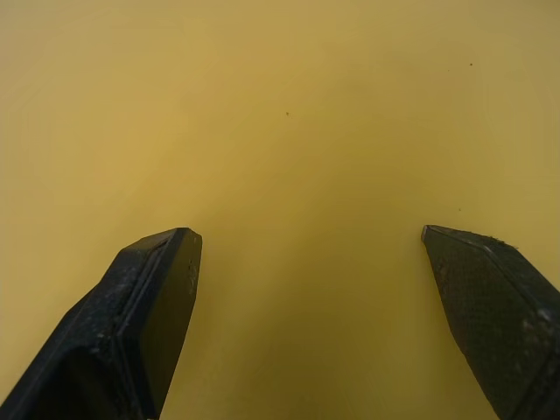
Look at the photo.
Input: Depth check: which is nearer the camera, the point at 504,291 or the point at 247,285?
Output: The point at 504,291 is nearer.
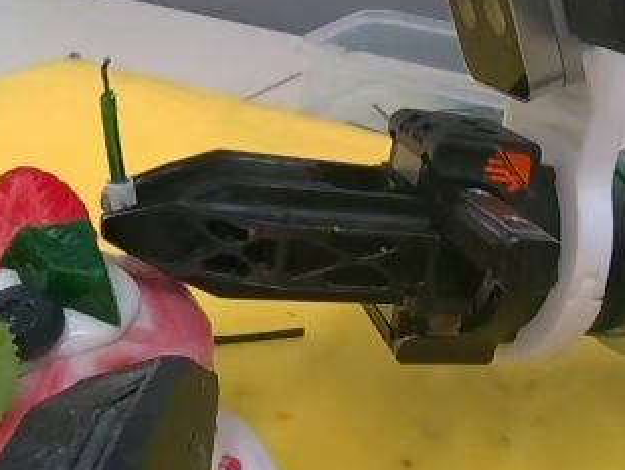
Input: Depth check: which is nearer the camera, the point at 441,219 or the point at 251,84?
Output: The point at 441,219 is nearer.
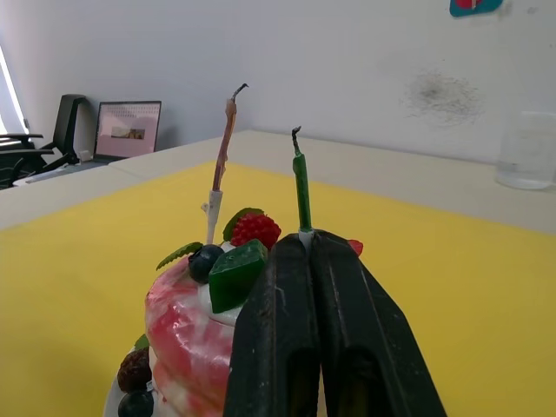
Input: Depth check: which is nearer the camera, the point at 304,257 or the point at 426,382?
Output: The point at 426,382 is nearer.
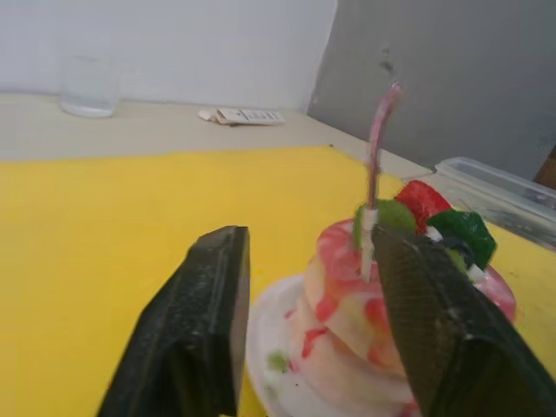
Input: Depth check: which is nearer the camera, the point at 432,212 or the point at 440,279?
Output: The point at 440,279 is nearer.
